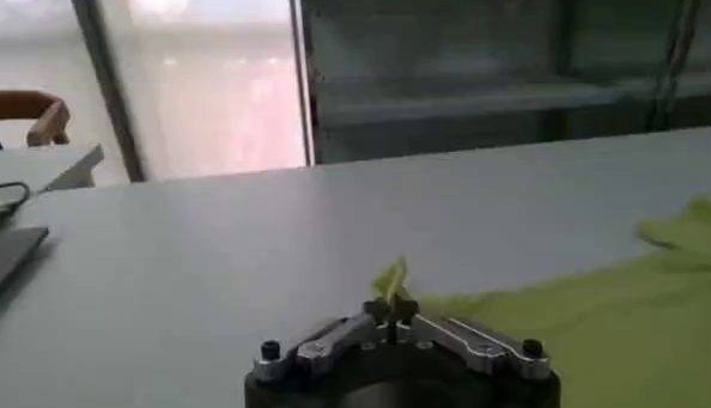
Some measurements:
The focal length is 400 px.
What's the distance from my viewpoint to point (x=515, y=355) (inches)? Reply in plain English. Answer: From the viewpoint of this photo, point (x=515, y=355) is 5.2 in away.
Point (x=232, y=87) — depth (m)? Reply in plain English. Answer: In camera coordinates, point (x=232, y=87) has a depth of 1.514 m.
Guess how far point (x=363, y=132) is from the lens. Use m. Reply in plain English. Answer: In this image, the depth of point (x=363, y=132) is roughly 1.422 m.
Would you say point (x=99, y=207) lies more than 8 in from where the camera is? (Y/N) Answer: Y
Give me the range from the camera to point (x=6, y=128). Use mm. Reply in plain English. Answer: Point (x=6, y=128) lies at roughly 1420 mm from the camera.
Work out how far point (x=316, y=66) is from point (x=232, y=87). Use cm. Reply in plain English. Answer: Point (x=316, y=66) and point (x=232, y=87) sit about 38.8 cm from each other.
